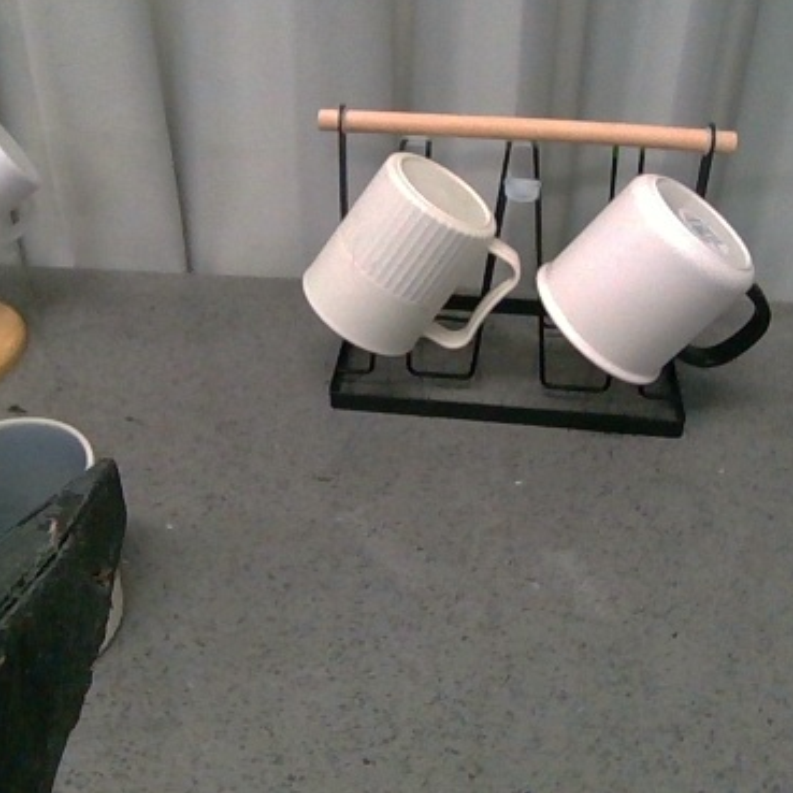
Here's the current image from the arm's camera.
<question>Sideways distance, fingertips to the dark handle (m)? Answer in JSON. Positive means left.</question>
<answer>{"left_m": -0.187}</answer>
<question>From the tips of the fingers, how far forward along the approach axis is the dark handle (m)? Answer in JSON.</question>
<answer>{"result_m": 0.345}</answer>
